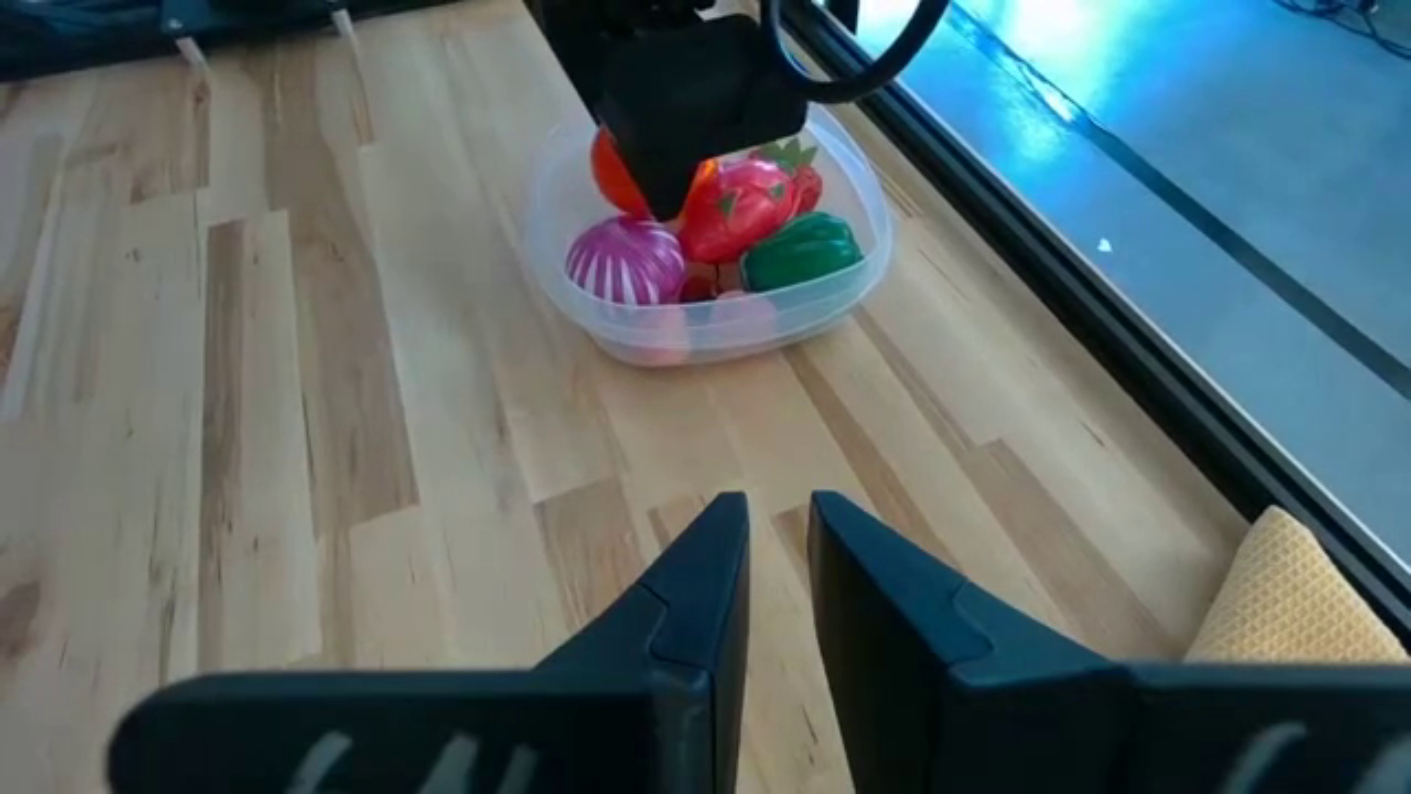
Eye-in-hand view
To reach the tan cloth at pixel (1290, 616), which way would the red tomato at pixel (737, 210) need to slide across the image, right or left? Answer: right
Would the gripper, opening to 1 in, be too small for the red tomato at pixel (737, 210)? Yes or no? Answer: yes
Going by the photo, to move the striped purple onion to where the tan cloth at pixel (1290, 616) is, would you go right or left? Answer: right
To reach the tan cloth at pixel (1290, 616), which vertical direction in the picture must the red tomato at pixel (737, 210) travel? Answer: down
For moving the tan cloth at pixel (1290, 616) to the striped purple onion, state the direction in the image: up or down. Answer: up
